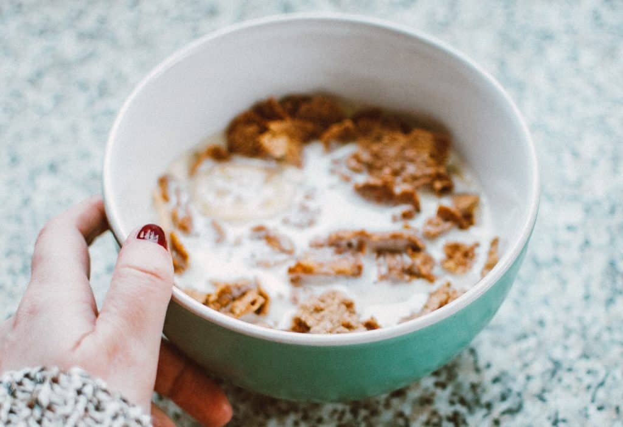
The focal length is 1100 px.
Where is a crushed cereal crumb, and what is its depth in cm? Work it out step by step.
Location: (330, 315)
Endpoints: (294, 314), (375, 320)
Size in pixels = sqrt((375 - 294)^2 + (320 - 314)^2) = 81 px
Physical size: about 2.5 cm
Distance = focal length * physical size / size in pixels = 1100 * 2.5 / 81 = 34.0 cm
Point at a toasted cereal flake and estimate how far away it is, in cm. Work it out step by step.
Location: (371, 240)
Endpoints: (310, 244), (421, 240)
Size in pixels = sqrt((421 - 310)^2 + (244 - 240)^2) = 111 px
Physical size: about 3.7 cm
Distance = focal length * physical size / size in pixels = 1100 * 3.7 / 111 = 36.7 cm
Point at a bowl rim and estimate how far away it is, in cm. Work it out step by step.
Location: (348, 336)
Endpoints: (106, 146), (529, 233)
Size in pixels = sqrt((529 - 106)^2 + (233 - 146)^2) = 432 px
Physical size: about 12.7 cm
Distance = focal length * physical size / size in pixels = 1100 * 12.7 / 432 = 32.3 cm
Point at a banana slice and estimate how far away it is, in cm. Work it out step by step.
Location: (243, 191)
Endpoints: (192, 193), (294, 187)
Size in pixels = sqrt((294 - 192)^2 + (193 - 187)^2) = 102 px
Physical size: about 3.6 cm
Distance = focal length * physical size / size in pixels = 1100 * 3.6 / 102 = 38.8 cm
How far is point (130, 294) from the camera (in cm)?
30.1
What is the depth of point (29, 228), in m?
0.41
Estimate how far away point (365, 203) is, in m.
0.38
